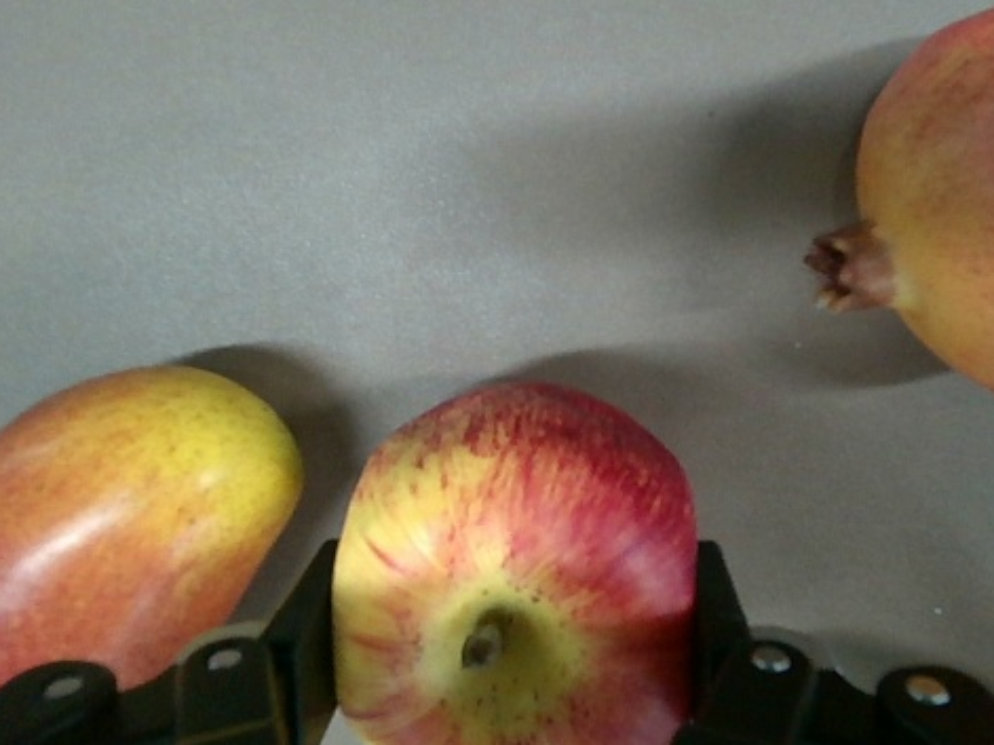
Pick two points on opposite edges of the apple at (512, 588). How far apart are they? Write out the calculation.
Actual size ≈ 5.8 cm
Edges: (334, 588), (693, 588)
Apparent size = 693 − 334 = 359 px
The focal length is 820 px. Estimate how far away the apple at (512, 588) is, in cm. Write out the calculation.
Distance from the camera = focal length × actual size ÷ apparent size = 820 × 5.8 ÷ 359 = 13.2 cm
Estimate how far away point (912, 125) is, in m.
0.14
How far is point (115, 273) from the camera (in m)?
0.20
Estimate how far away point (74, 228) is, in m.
0.20
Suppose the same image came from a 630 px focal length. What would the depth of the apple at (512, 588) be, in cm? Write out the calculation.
Distance from the camera = focal length × actual size ÷ apparent size = 630 × 5.8 ÷ 359 = 10.2 cm
